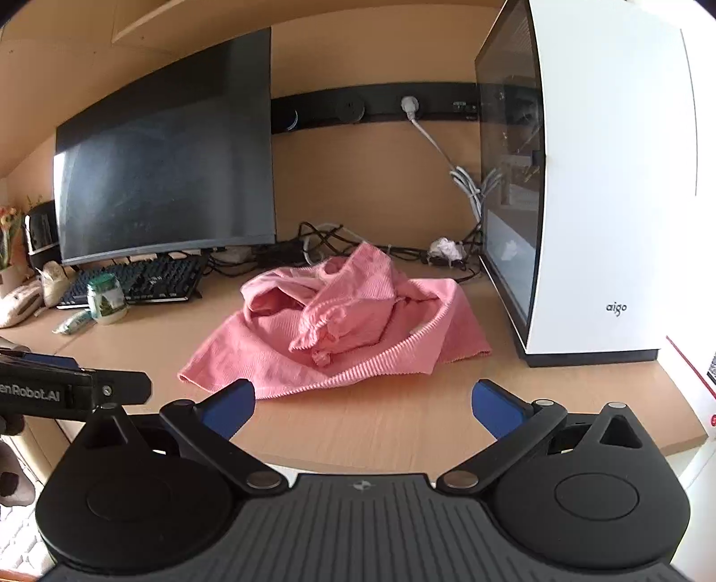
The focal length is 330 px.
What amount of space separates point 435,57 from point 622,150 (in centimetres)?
48.7

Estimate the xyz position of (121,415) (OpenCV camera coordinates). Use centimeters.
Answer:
(-6.6, 3.0, 7.0)

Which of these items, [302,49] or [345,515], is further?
[302,49]

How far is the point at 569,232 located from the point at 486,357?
0.17 m

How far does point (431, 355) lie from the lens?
0.30 meters

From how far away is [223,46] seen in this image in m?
0.42

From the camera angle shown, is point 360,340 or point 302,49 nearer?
point 360,340

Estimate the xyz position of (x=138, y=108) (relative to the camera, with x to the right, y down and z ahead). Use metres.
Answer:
(-0.457, -0.398, 0.472)

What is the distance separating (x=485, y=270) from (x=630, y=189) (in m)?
0.36

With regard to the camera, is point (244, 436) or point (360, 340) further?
point (360, 340)

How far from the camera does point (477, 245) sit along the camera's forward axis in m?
0.64

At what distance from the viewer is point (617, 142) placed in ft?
0.69

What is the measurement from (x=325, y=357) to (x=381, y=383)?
0.06m

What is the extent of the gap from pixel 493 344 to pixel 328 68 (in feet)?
2.00

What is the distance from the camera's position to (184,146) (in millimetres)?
497

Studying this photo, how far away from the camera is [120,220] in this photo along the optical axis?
563mm

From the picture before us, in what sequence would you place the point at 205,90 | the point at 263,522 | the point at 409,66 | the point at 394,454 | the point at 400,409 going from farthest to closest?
the point at 409,66 → the point at 205,90 → the point at 400,409 → the point at 394,454 → the point at 263,522

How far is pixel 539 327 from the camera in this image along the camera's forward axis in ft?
0.99

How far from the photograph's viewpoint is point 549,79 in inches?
7.98

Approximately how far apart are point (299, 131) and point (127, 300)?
49.6cm

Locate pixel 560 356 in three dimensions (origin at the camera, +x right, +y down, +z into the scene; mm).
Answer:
(214, 56, 315)

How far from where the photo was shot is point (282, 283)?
0.42 metres

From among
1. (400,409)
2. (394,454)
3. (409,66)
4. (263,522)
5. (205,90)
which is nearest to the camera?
(263,522)
